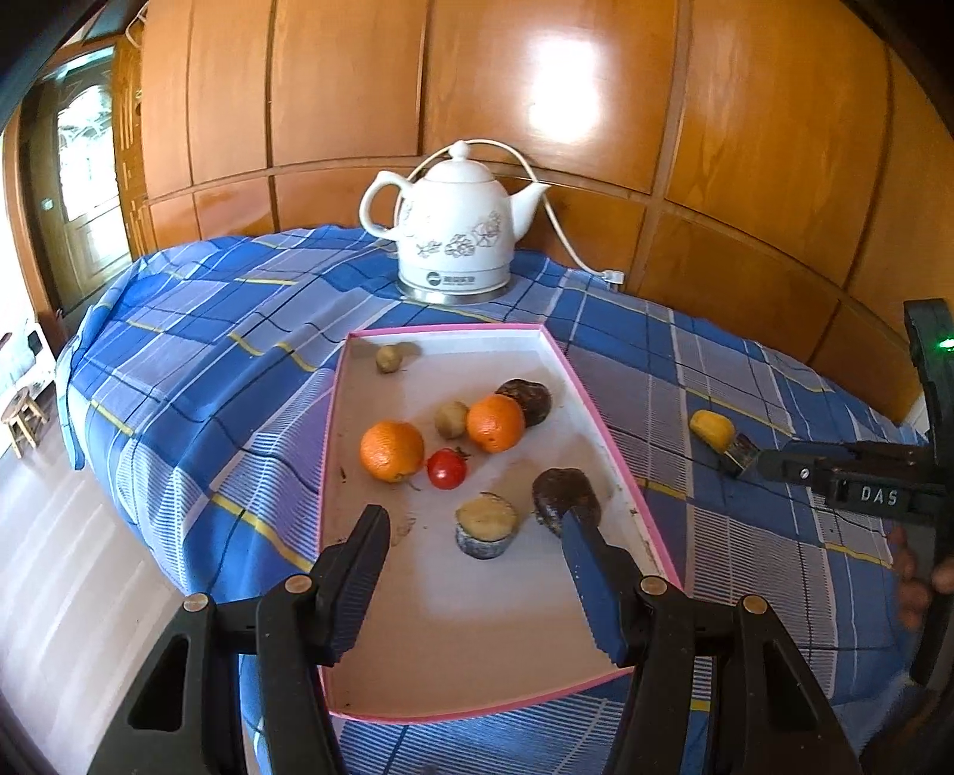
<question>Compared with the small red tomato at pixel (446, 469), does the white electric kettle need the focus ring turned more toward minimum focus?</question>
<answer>No</answer>
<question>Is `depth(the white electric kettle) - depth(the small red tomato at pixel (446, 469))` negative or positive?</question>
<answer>Positive</answer>
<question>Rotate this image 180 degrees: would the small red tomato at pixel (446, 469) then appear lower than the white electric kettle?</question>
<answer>No</answer>
